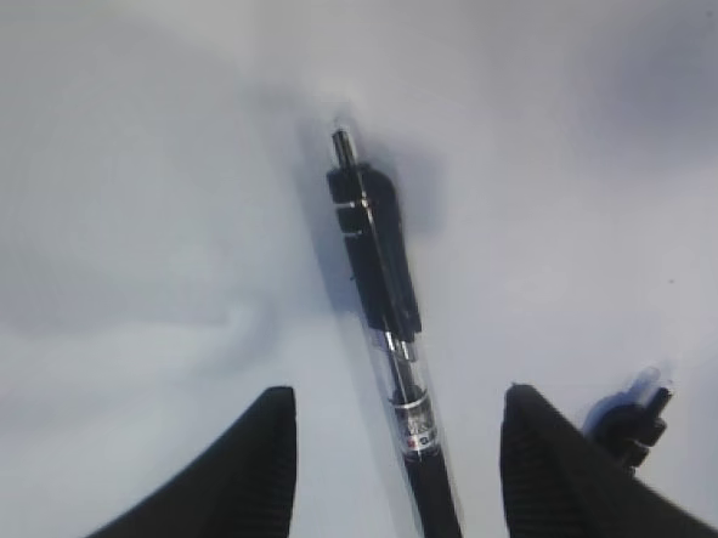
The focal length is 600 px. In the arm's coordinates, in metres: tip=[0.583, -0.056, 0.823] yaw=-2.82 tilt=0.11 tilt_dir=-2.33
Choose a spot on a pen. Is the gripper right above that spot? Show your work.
Pen: at (362, 191)
Spot straight below the gripper: (384, 342)
Error right in the picture ≈ -0.005 m
Error up in the picture ≈ 0.041 m
Picture right, in the arm's axes = (cos(yaw), sin(yaw)) = (cos(-2.82), sin(-2.82)) = (-0.949, -0.316)
Picture up, in the arm's axes = (-sin(yaw), cos(yaw)) = (0.316, -0.949)
Move = error right · picture right + error up · picture up = -0.005 · (-0.949, -0.316) + 0.041 · (0.316, -0.949) = (0.018, -0.037) m
Target = tip + move = (0.583, -0.056) + (0.018, -0.037) = (0.601, -0.093) m
Length of the move = √(0.018² + (-0.037)²) = 0.041 m
Lined up (within 0.02 m)? 0.041 ≥ 0.02, so no
